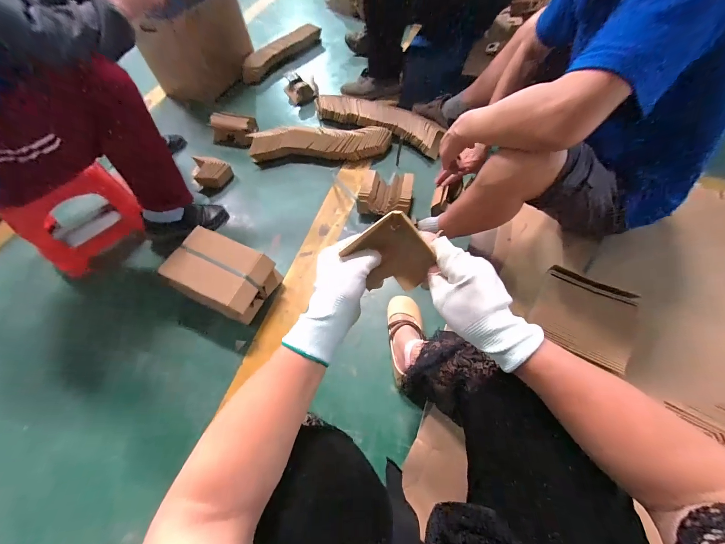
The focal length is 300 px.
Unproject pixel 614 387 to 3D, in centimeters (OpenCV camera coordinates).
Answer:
(22.8, 10.5, 27.5)

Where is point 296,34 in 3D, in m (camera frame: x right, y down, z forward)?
(-0.348, -1.262, 1.615)

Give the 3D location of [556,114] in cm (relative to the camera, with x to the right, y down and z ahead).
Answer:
(25.5, -20.7, 40.0)

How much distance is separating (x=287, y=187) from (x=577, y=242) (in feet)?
2.992

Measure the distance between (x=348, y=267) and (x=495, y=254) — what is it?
22.47 inches

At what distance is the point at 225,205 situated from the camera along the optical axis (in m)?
1.090

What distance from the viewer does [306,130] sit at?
113.1 centimetres

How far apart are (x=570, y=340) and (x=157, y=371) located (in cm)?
97.8

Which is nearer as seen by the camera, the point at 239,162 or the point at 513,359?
the point at 513,359

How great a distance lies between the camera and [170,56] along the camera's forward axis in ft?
4.393

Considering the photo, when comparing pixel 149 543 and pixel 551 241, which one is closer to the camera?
pixel 149 543

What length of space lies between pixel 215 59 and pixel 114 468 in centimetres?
167.4

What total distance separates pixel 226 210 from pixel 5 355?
79.1 centimetres

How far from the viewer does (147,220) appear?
3.051ft

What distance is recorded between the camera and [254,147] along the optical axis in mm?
1123

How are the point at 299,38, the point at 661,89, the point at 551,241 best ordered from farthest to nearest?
the point at 299,38, the point at 551,241, the point at 661,89

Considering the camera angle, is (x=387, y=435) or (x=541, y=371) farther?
(x=387, y=435)

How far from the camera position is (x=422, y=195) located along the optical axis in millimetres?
1144

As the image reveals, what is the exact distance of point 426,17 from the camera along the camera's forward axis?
1.190 meters

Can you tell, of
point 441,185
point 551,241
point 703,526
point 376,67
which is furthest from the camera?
point 376,67

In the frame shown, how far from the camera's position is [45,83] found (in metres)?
0.614

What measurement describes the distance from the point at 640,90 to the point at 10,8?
1.015 m

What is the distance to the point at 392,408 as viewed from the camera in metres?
0.703
